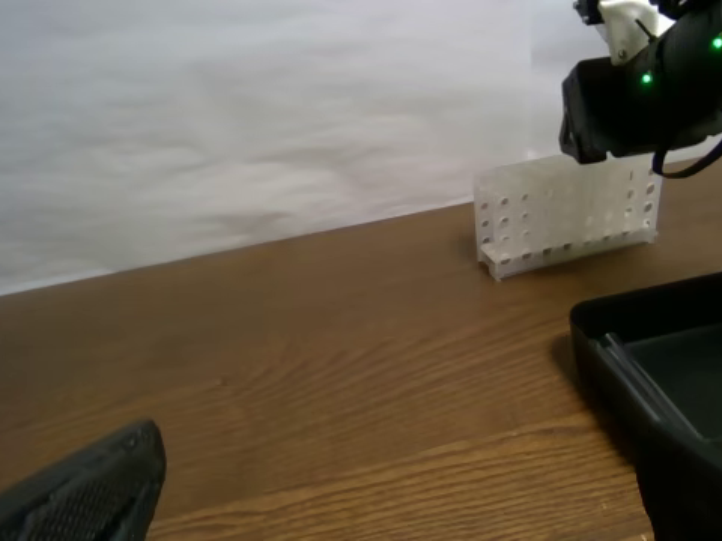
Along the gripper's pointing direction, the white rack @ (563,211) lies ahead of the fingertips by 14.8 in.
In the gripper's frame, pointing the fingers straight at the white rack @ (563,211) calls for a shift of 5.2 in right and 3.2 in down.
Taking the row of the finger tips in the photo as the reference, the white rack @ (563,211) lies above it.
